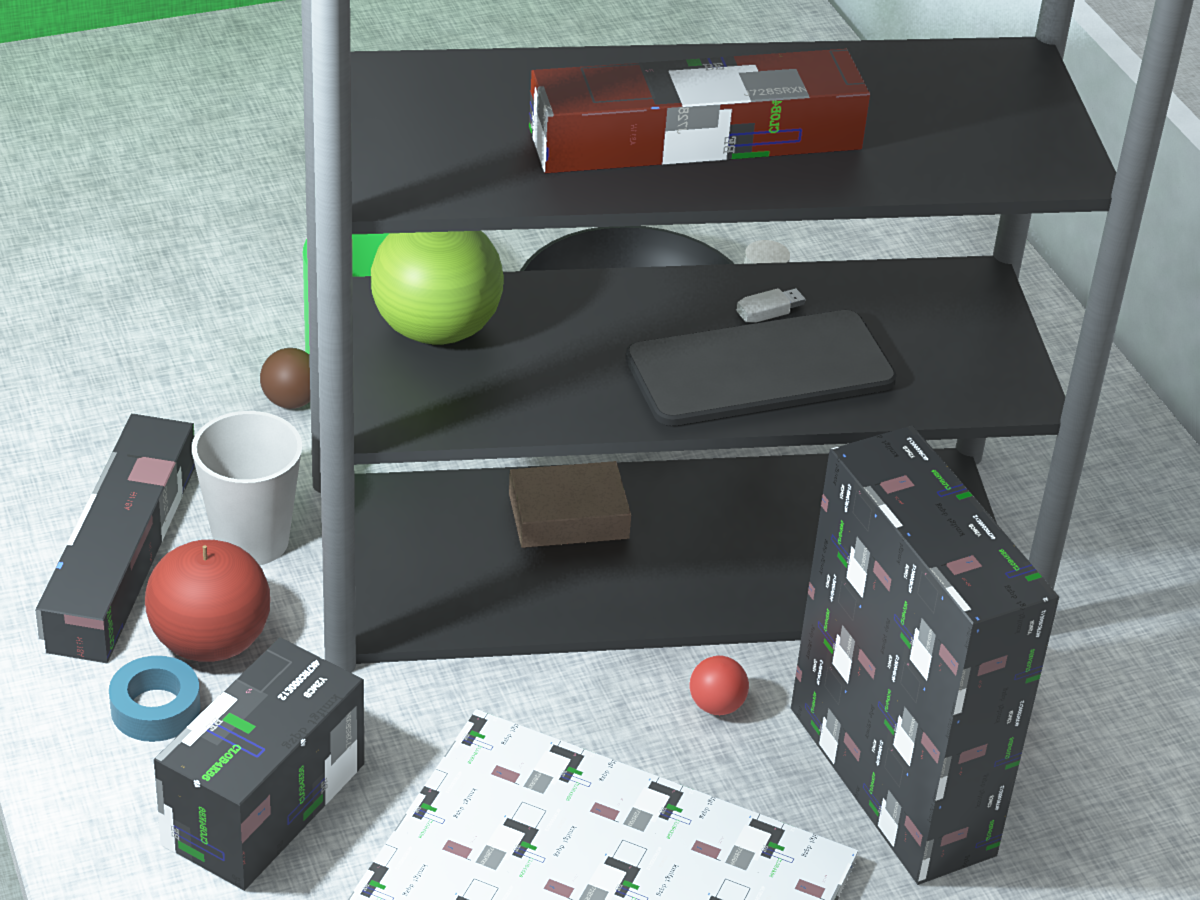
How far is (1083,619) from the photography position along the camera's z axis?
1.690m

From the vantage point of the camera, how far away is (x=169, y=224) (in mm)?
1958

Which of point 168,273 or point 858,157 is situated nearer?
point 858,157

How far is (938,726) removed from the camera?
1.438 m

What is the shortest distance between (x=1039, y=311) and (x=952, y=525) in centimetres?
54.4

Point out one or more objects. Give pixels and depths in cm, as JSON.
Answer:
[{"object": "ball", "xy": [287, 378], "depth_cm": 177.6}]

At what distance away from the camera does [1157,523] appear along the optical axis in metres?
1.765

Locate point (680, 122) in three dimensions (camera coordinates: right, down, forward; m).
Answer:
(0.045, -0.182, 1.439)

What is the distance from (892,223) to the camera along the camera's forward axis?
6.598 ft

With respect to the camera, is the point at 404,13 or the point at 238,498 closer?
the point at 238,498

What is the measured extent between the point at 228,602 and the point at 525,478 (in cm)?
23.8

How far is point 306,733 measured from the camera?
147.6 cm

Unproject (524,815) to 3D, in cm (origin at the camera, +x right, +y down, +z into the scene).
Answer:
(-4.4, 21.5, 152.3)

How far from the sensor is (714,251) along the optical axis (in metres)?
1.891

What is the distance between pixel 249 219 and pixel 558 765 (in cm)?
60.2

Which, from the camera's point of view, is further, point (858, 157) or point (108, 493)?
point (108, 493)

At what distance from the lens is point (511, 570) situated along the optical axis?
1682mm

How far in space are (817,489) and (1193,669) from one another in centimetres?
27.7
